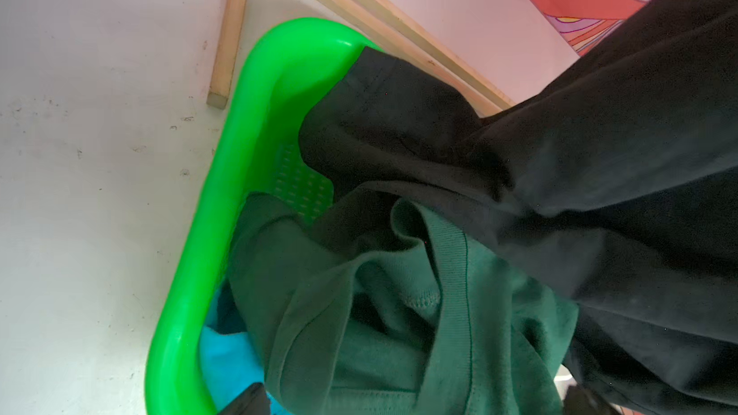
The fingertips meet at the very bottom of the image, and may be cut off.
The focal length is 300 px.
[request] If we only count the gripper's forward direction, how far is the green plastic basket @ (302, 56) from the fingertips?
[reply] 155 millimetres
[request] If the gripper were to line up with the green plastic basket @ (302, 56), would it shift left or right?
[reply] left
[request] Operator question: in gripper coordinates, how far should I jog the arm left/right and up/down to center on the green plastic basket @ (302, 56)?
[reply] left by 71 millimetres; up by 94 millimetres
